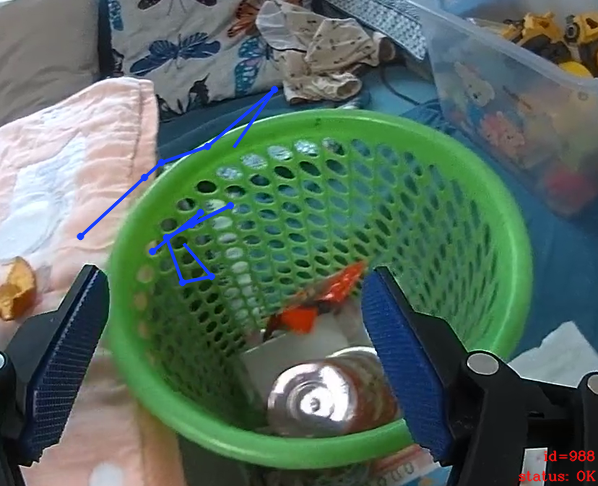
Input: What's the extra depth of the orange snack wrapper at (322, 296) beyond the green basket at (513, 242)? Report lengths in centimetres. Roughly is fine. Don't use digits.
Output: sixteen centimetres
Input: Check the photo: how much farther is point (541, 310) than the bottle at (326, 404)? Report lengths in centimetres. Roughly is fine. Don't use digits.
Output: twenty-five centimetres
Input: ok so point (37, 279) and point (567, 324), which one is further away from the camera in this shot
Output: point (567, 324)
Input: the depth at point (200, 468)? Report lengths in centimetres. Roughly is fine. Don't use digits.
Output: twenty-four centimetres
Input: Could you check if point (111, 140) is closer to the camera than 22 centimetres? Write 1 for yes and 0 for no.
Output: 0
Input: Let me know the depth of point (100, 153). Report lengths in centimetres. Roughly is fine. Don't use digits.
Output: forty-two centimetres
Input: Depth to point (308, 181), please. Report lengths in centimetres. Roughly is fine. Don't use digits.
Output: forty centimetres
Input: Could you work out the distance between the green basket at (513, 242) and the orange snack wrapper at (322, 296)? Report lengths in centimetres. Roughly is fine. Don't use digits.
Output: nineteen centimetres
